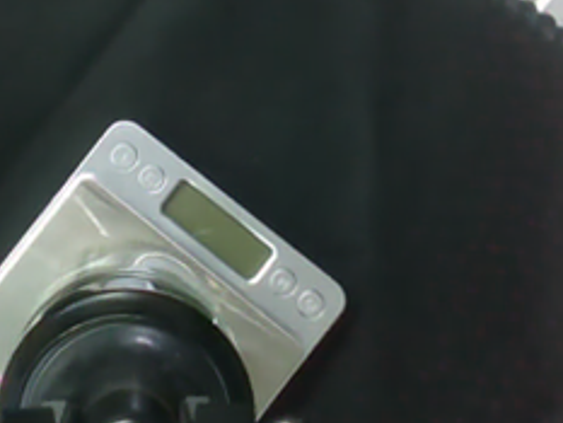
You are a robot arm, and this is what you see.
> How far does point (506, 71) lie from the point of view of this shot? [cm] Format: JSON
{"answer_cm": 41.2}
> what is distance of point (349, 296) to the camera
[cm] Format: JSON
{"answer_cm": 41.1}
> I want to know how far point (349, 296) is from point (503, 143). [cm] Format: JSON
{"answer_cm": 8.0}
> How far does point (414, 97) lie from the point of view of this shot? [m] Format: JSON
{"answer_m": 0.409}
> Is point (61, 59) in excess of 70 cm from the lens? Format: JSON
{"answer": false}
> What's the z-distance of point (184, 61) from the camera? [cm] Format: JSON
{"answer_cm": 39.6}
